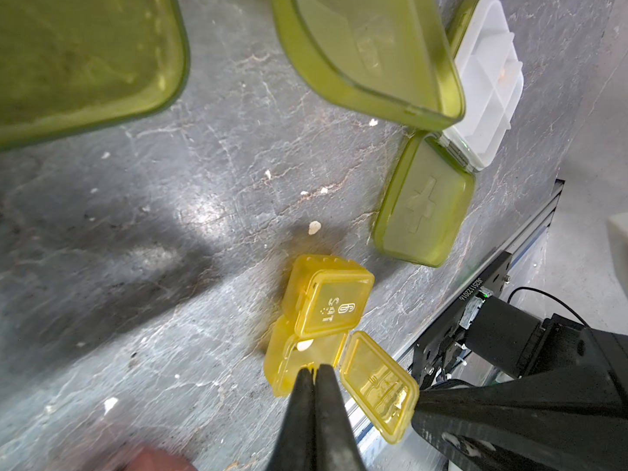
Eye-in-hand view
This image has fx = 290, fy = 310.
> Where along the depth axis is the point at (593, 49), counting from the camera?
0.338 metres
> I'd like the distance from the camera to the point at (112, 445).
0.110 metres
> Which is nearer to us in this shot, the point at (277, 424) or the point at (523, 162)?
The point at (277, 424)
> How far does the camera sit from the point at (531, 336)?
0.276 metres
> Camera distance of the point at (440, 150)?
0.177 metres
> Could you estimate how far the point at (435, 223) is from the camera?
0.209 metres
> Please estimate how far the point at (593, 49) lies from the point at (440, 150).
0.343 metres
